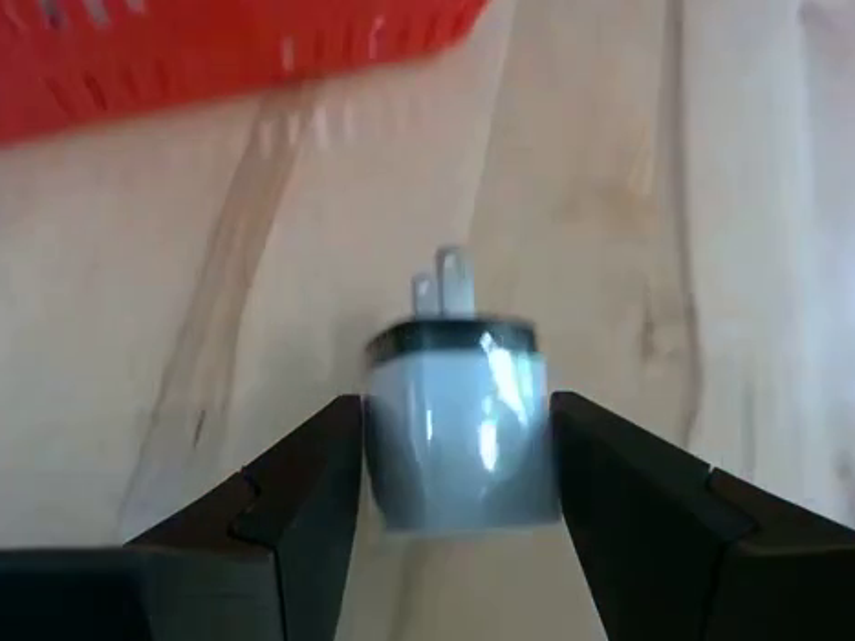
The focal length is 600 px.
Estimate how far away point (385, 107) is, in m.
0.153
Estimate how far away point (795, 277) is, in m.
0.160
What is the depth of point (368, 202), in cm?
14.2
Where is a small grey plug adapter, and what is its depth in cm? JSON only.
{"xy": [456, 434], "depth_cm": 10.1}
